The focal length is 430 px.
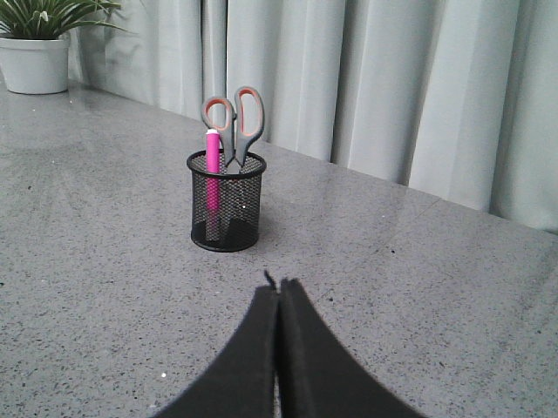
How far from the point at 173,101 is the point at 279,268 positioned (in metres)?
0.688

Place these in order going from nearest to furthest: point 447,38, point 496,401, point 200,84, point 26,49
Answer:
point 496,401 → point 447,38 → point 200,84 → point 26,49

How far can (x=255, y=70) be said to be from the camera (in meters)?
0.824

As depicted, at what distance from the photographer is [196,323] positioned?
0.388 metres

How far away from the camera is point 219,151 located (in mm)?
514

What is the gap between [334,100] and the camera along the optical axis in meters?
0.776

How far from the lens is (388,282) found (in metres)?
0.476

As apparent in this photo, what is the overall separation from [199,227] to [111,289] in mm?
121

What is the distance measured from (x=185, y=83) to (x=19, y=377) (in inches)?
29.55

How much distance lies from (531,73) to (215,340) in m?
0.554

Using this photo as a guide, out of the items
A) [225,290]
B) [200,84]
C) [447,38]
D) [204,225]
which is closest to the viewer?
[225,290]

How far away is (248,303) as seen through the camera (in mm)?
421

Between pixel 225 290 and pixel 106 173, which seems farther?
pixel 106 173

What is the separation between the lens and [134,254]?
47.7cm

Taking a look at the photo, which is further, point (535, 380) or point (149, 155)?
point (149, 155)

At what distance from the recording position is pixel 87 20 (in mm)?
1165

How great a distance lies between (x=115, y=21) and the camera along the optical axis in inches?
44.46

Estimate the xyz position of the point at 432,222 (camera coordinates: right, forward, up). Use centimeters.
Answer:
(22.5, 62.0, -3.4)

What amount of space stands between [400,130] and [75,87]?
3.005 ft

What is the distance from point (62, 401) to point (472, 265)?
45.3 cm

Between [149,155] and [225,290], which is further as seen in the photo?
[149,155]

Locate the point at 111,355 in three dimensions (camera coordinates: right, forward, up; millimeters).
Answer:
(-132, 346, -125)

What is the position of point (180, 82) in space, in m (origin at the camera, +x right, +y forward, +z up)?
(-0.218, 0.986, 0.267)
